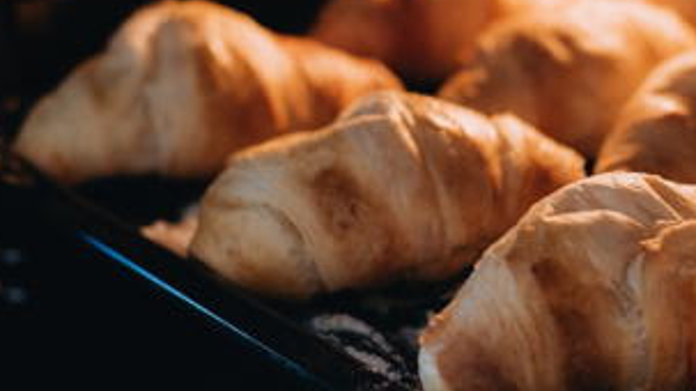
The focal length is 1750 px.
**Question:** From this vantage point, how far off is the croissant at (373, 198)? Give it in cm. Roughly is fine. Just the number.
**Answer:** 47

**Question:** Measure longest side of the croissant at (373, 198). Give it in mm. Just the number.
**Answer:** 105

